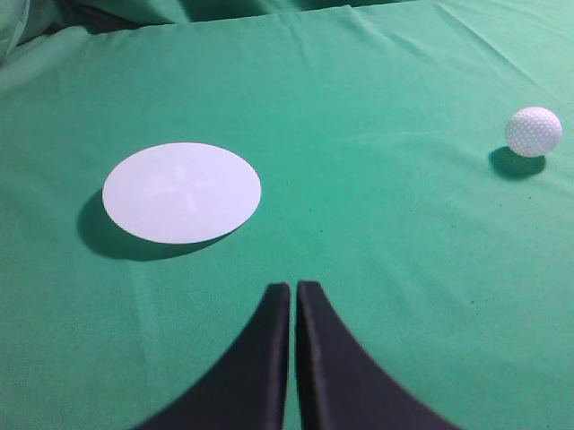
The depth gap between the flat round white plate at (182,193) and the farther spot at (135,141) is 69 mm.
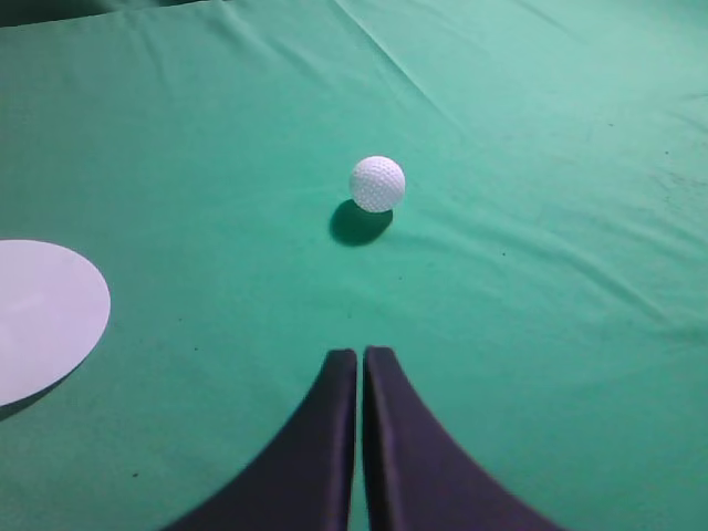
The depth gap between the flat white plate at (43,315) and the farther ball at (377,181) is 52 mm.
